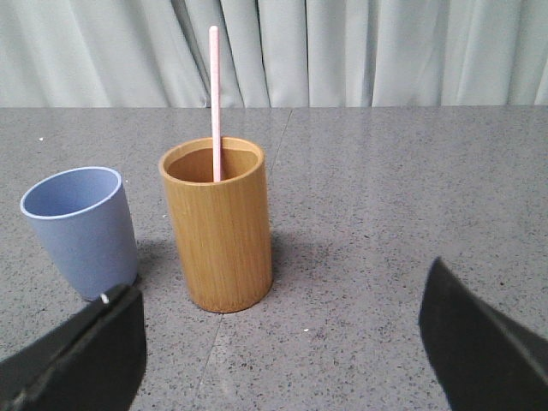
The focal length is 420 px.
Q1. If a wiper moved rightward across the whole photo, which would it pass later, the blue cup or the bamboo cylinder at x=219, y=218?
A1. the bamboo cylinder

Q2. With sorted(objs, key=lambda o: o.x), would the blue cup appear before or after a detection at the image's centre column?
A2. before

